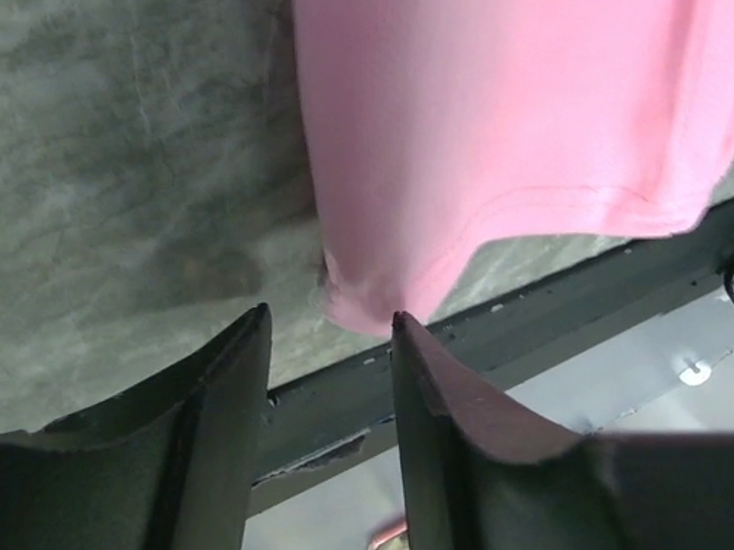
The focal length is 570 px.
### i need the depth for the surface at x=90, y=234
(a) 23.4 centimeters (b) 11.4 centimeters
b

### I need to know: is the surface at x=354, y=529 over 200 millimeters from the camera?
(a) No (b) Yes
b

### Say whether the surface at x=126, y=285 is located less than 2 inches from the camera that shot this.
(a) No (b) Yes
a

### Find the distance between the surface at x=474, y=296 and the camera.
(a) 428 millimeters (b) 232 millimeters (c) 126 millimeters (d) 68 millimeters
b

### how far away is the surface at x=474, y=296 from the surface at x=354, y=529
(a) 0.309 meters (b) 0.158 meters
a

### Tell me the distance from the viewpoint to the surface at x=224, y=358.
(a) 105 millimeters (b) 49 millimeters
a

